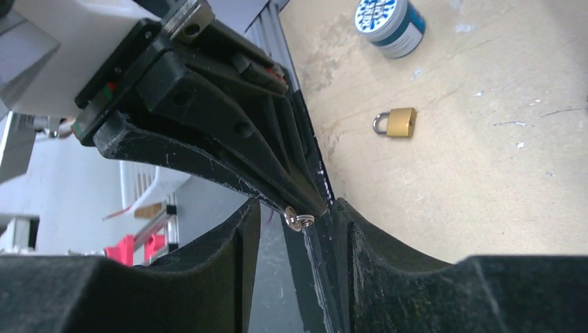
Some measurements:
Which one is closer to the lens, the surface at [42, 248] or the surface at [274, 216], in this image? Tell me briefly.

The surface at [274, 216] is closer to the camera.

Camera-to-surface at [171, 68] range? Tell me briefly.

10.7 cm, roughly.

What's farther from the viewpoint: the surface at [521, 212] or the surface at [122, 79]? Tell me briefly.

I think the surface at [521, 212].

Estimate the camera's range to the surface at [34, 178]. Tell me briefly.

The camera is 228.6 cm from the surface at [34, 178].

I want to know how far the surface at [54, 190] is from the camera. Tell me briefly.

Looks like 232.5 cm.

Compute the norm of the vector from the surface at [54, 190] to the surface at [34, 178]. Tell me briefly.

Somewhere around 15.9 cm.

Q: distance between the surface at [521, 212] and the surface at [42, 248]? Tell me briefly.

I get 276.6 cm.

